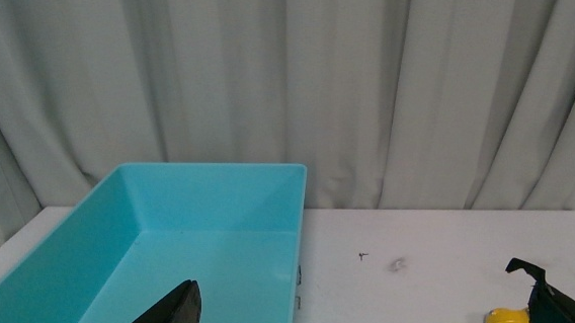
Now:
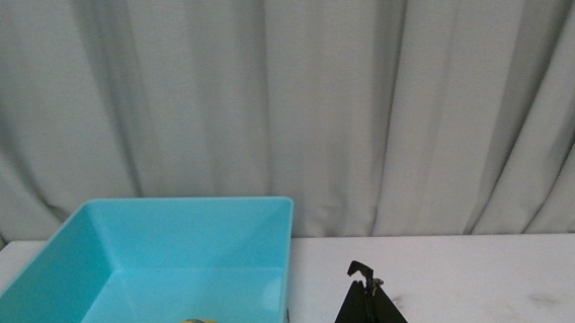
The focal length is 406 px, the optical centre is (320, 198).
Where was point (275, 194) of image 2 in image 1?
[290, 165]
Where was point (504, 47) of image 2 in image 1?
[500, 28]
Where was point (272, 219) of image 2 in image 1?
[287, 185]
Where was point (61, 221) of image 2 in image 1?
[94, 184]
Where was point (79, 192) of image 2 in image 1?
[112, 160]
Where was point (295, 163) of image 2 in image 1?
[308, 135]
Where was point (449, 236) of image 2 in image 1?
[450, 210]
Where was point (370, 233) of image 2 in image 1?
[376, 205]
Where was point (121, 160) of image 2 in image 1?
[152, 129]
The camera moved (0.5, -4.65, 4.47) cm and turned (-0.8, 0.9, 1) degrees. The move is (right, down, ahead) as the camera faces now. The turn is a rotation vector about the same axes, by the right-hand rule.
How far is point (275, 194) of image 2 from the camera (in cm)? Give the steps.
Same point in image 1: (290, 165)
Lens distortion: small
Corrected for the turn = (290, 165) rotated by (0.8, -0.9, -1) degrees = (283, 160)
Shift in y = 160 - 194 = -34 px
Pixels from centre = 160 - 198 = -38 px
Depth = (focal length * move down - pixels from centre * move ahead) / shift = (406 * (-4.65) - (-38) * 4.47) / (-34) = (-1887.9 - (-169.86)) / (-34) = -1718.04 / (-34) = 50.5 cm
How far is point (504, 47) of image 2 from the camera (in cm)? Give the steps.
Same point in image 1: (500, 28)
Lens distortion: small
Corrected for the turn = (500, 28) rotated by (0.8, -0.9, -1) degrees = (490, 19)
Shift in y = 19 - 47 = -28 px
Pixels from centre = 19 - 198 = -179 px
Depth = (focal length * move down - pixels from centre * move ahead) / shift = (406 * (-4.65) - (-179) * 4.47) / (-28) = (-1887.9 - (-800.13)) / (-28) = -1087.77 / (-28) = 38.8 cm
